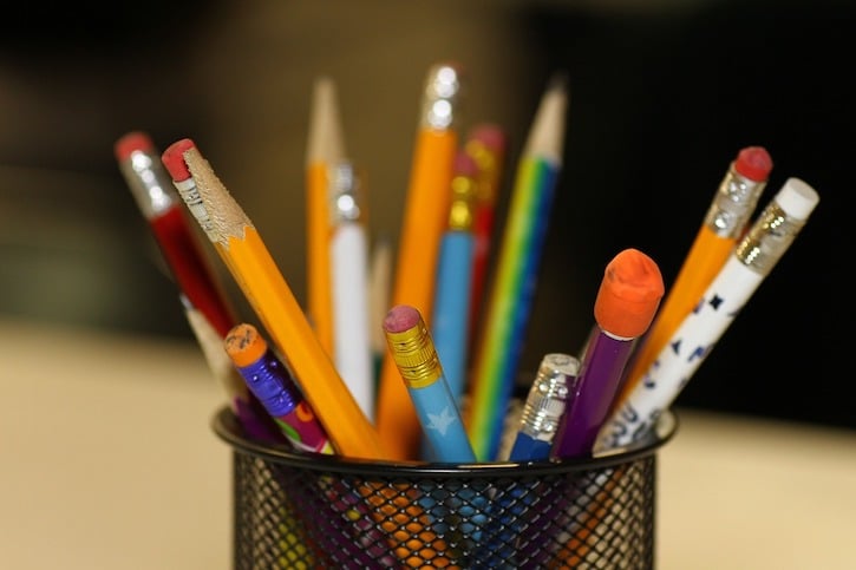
1. Confirm or deny: the rainbow striped pencil at (515,274) is wider than 2 centimetres. Write 1 for yes and 0 for no.
0
2. For this image, determine the depth of the rainbow striped pencil at (515,274). Measure in cm. Roughly is fine. Just the number.
38
3. Measure the white pencil at (711,315) to the pencil at (419,241), straight line. Measure in cm. Roughly is fine. Just the number.
8
